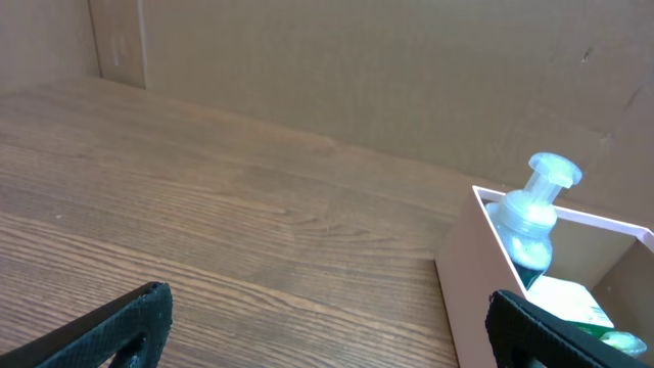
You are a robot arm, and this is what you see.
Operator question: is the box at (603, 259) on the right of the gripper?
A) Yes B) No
A) Yes
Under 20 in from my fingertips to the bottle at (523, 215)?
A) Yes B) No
A) Yes
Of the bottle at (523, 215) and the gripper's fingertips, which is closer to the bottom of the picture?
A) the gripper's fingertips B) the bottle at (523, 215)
A) the gripper's fingertips
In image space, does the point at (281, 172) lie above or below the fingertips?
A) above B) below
A) above
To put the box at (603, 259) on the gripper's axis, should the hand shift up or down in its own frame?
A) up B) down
B) down
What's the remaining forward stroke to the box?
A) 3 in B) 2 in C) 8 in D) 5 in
C) 8 in
